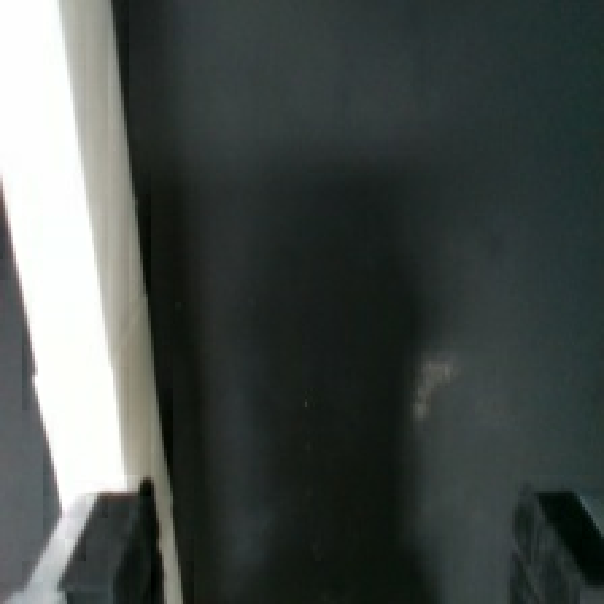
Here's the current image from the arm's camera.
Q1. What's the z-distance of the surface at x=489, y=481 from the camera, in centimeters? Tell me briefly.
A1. Along the camera's viewing axis, the surface at x=489, y=481 is 16.7 centimeters out.

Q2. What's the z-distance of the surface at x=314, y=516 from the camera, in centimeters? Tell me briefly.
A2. Along the camera's viewing axis, the surface at x=314, y=516 is 17.0 centimeters out.

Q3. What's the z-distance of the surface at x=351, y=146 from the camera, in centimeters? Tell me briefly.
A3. Along the camera's viewing axis, the surface at x=351, y=146 is 13.6 centimeters out.

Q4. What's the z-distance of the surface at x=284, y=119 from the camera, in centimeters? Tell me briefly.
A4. Along the camera's viewing axis, the surface at x=284, y=119 is 13.4 centimeters out.

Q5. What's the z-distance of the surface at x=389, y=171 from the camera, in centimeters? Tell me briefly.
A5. Along the camera's viewing axis, the surface at x=389, y=171 is 13.8 centimeters out.

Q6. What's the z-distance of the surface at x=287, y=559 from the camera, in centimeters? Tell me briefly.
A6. Along the camera's viewing axis, the surface at x=287, y=559 is 17.4 centimeters out.

